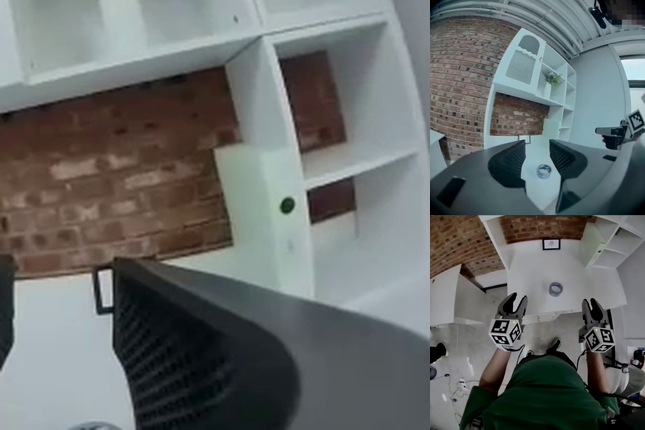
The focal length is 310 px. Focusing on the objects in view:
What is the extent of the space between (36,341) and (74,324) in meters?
0.093

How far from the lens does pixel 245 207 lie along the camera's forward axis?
2.182 ft

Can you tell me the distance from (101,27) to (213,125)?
381 mm

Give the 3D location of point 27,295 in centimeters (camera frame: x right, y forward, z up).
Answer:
(-43.8, 72.1, -22.9)

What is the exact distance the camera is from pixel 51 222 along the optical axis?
76.8cm

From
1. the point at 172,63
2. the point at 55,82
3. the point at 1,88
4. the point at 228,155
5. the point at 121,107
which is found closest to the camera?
the point at 1,88

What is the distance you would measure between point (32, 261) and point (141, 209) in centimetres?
33.1

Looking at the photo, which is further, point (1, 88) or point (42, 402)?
point (42, 402)

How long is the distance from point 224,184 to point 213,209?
0.134 meters

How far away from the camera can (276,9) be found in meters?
0.743

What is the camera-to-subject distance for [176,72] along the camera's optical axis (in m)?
0.674

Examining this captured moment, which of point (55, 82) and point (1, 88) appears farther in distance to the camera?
point (55, 82)

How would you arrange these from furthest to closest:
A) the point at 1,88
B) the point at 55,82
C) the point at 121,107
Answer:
the point at 121,107, the point at 55,82, the point at 1,88

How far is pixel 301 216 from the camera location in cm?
56.7

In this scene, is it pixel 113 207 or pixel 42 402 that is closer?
pixel 42 402

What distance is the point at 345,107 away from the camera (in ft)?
2.606

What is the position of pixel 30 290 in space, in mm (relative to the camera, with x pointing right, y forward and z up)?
(-435, 724, -218)

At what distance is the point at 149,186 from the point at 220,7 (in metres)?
0.461

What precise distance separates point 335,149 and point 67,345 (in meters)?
0.763

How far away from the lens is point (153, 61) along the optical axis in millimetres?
492

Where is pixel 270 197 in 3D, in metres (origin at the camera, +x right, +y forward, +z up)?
(0.086, 0.538, 0.026)

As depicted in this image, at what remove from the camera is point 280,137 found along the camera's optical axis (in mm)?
572

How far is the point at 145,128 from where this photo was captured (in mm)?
778
